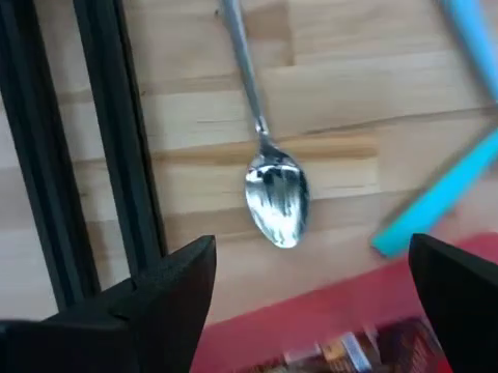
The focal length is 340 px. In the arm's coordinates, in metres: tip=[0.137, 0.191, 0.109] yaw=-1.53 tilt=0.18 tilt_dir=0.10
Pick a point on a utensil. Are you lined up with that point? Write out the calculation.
Utensil: pixel (276, 182)
Spot straight below the gripper: (301, 191)
Error right in the picture ≈ -0.016 m
Error up in the picture ≈ 0.007 m
Picture right, in the arm's axes = (cos(yaw), sin(yaw)) = (cos(-1.53), sin(-1.53)) = (0.041, -0.999)
Picture up, in the arm's axes = (-sin(yaw), cos(yaw)) = (0.999, 0.041)
Move = error right × picture right + error up × picture up = -0.016 × (0.041, -0.999) + 0.007 × (0.999, 0.041) = (0.006, 0.016) m
New position = tip + move = (0.137, 0.191) + (0.006, 0.016) = (0.143, 0.207) m
Distance to move = √(0.006² + 0.016²) = 0.017 m
Lined up (within 0.02 m)? 0.017 < 0.02, so yes
